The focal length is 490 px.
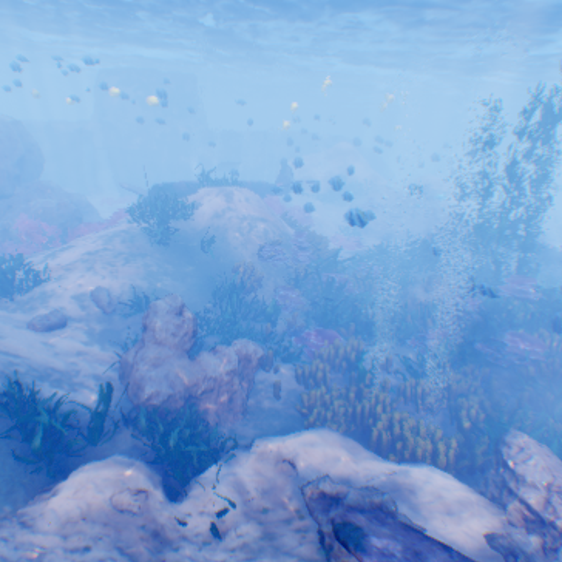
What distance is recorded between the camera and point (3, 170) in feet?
76.4

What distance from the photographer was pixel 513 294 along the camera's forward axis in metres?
17.3

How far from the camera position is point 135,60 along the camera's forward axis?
48874 mm

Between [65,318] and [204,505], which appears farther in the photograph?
[65,318]

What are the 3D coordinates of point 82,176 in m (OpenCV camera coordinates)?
(-16.71, -8.79, 39.13)

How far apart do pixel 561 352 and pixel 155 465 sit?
38.7 feet

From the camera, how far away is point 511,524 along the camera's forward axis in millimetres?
7958

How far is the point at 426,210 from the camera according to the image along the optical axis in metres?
34.9

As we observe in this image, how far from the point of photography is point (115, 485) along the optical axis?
729 cm

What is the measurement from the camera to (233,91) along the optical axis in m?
77.4

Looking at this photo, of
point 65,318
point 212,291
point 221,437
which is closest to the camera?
point 221,437

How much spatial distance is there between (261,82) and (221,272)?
165 feet

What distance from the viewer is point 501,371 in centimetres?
1434

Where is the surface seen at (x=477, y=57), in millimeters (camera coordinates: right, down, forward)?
(14084, -16405, 36989)

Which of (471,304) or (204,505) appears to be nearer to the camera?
(204,505)

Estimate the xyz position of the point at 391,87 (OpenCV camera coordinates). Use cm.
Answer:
(1251, -2278, 5813)

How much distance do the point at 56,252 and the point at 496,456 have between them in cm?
1428

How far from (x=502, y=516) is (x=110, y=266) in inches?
503

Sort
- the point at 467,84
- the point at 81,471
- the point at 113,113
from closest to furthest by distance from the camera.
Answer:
the point at 81,471 → the point at 113,113 → the point at 467,84

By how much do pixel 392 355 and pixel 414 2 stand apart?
17955 millimetres

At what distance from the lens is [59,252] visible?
16.5 m

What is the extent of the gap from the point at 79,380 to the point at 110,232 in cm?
873

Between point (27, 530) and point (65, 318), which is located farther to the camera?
point (65, 318)
